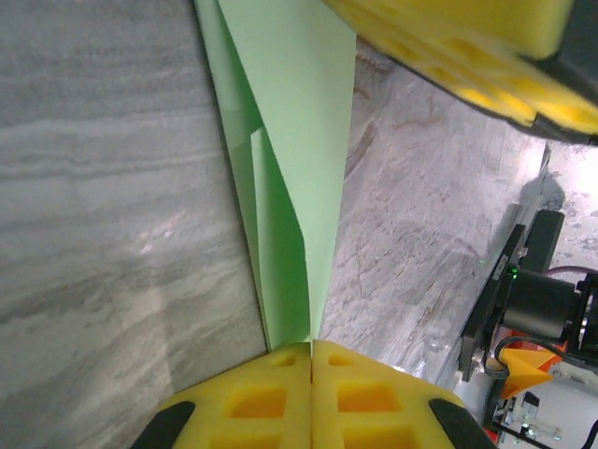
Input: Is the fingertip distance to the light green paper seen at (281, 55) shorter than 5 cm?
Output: No
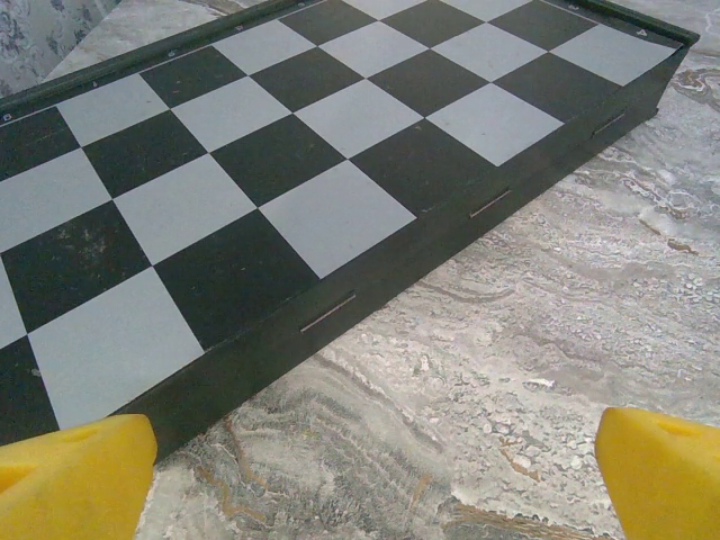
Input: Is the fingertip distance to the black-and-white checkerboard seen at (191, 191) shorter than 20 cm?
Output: Yes
